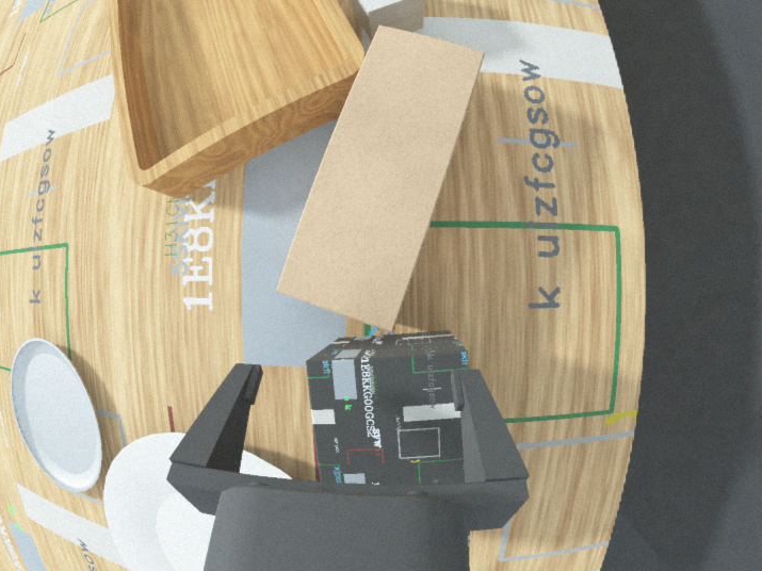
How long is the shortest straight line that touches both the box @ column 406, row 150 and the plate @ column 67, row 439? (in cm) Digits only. 18.8
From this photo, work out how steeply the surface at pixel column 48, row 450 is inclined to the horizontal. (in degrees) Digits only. 2
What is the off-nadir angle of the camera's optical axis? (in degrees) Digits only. 4
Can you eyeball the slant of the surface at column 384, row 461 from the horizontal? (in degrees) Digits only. 0
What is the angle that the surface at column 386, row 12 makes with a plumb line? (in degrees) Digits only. 1
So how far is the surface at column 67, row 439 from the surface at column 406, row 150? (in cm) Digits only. 34.1
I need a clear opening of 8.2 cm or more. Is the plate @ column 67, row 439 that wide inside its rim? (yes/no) yes
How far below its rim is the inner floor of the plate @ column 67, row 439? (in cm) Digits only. 0.8
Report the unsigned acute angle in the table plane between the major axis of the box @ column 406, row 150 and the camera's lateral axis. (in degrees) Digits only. 71
